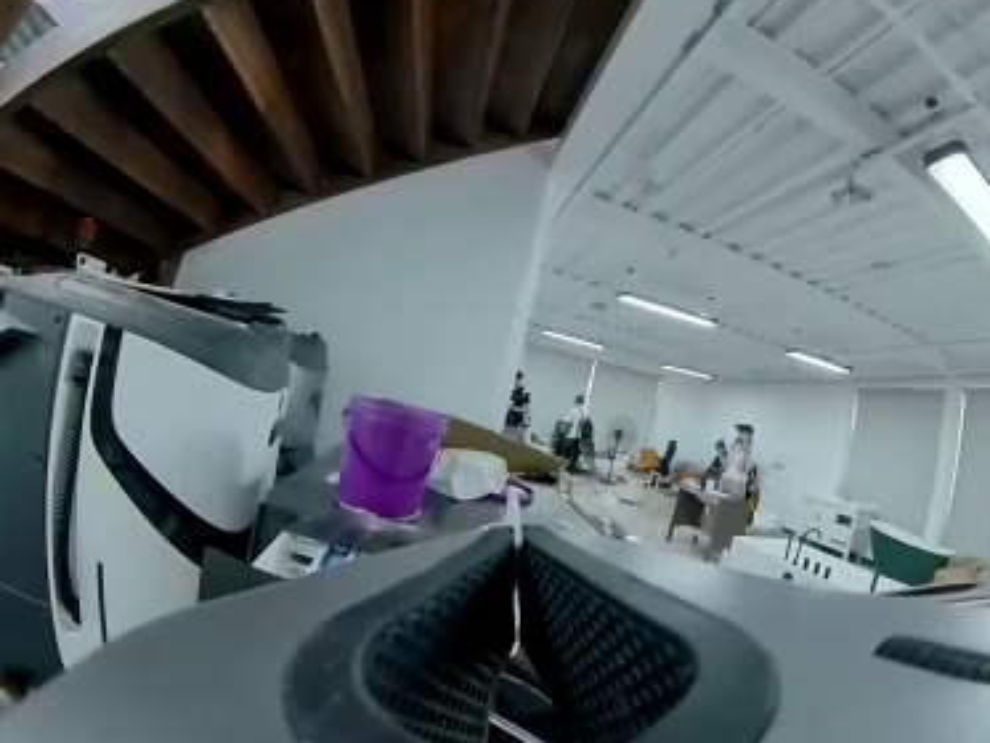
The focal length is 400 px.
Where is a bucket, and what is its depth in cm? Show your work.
Pixel: (394, 439)
Endpoints: (342, 447), (432, 470)
Size in pixels = sqrt((432 - 342)^2 + (470 - 447)^2) = 93 px
Physical size: about 14.1 cm
Distance = focal length * physical size / size in pixels = 400 * 14.1 / 93 = 60.6 cm
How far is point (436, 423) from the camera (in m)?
0.60
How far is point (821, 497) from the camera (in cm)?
410.4
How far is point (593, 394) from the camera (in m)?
5.62
